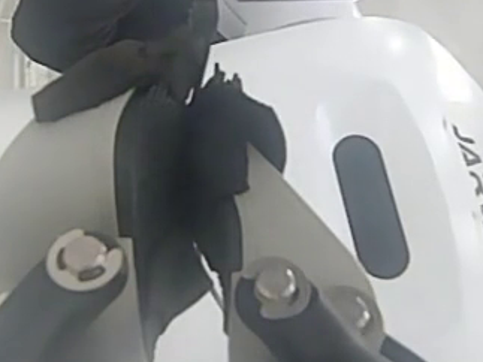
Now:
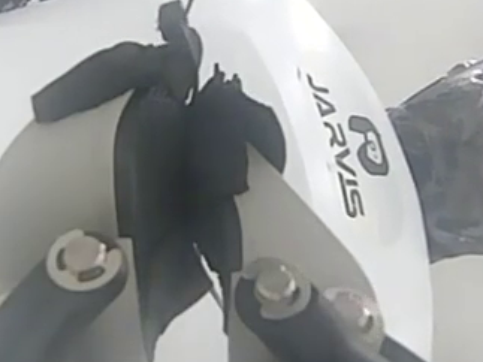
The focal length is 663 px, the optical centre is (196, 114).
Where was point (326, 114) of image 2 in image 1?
[472, 164]
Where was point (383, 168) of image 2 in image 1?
out of view
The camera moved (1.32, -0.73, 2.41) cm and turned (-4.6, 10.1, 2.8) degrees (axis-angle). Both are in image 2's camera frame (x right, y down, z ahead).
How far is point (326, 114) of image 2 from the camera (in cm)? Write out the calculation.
Same point in image 1: (472, 164)
Lens distortion: small
Without the rotation = (472, 164) rotated by (4.6, -10.1, -2.8) degrees = (343, 99)
Disparity in x = 343 − 326 = 17 px
Pixels from centre = 343 − 196 = 147 px
Depth = (focal length × move right − pixels from centre × move ahead) ÷ disparity = (663 × 1.32 − 147 × 2.41) ÷ 17 = (875.16 − 354.27) ÷ 17 = 520.89 ÷ 17 = 30.6 cm
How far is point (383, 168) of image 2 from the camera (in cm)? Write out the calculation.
Same point in image 1: out of view, so can't triangulate
Depth ≈ 32.7 cm
